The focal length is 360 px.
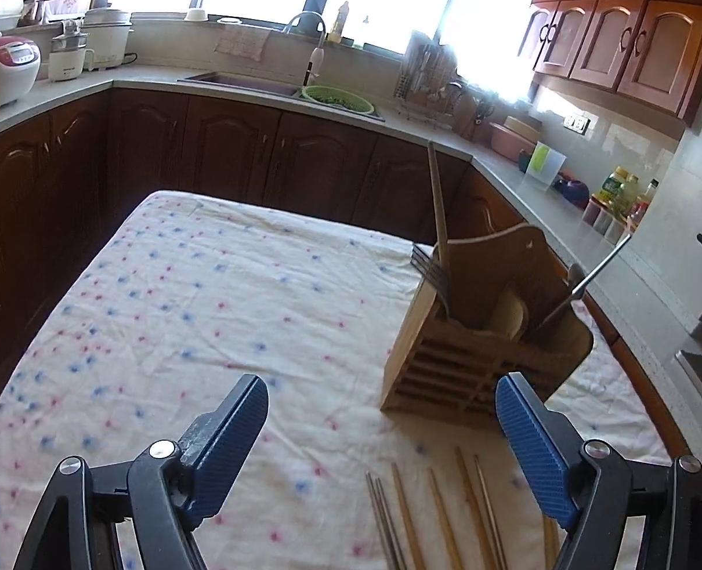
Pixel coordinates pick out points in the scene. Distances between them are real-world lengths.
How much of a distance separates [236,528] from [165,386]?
0.13 m

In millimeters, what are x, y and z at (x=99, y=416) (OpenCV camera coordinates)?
(-198, 101, 215)

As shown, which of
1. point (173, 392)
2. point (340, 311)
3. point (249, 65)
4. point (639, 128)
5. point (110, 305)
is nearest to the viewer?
point (173, 392)

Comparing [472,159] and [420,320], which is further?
[472,159]

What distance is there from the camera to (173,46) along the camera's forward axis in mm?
1339

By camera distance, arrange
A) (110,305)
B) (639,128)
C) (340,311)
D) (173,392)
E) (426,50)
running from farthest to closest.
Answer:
1. (426,50)
2. (639,128)
3. (340,311)
4. (110,305)
5. (173,392)

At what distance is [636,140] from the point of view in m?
0.98

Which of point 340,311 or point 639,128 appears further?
point 639,128

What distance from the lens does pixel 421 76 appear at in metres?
1.34

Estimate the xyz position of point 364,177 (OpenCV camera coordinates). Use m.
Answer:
(0.044, -0.393, 1.275)

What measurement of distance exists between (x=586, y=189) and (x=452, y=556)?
1404mm

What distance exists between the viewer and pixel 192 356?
0.29 m

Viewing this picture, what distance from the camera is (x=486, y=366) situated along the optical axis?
0.858ft

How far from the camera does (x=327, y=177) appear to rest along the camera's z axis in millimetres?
1272

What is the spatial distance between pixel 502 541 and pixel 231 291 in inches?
14.05

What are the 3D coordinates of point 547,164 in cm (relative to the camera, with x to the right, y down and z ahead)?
(70.3, -43.7, 110.4)

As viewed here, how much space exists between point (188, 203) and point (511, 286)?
0.45 m

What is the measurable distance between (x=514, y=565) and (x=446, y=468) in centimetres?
10.9

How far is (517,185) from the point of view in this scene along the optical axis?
3.414 feet

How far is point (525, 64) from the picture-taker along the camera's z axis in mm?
1352

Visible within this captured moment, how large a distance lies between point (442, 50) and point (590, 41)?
0.65m

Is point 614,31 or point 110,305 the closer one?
point 110,305

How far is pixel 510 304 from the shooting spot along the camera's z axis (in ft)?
0.87
